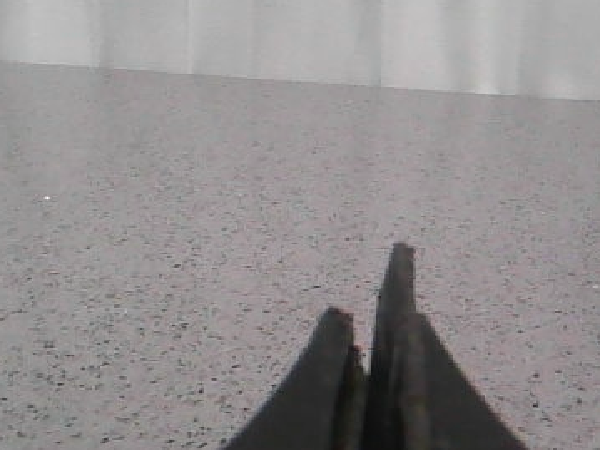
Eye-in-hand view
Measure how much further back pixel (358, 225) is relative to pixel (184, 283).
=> ~2.7 inches.
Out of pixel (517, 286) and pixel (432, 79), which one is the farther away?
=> Pixel (432, 79).
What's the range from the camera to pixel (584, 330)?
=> ~13.3 inches.
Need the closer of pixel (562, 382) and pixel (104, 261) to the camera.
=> Pixel (562, 382).
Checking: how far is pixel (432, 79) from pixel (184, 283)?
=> ~17.6 inches.
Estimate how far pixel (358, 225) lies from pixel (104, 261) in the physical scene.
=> ~5.2 inches.
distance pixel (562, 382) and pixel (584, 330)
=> ~1.7 inches.
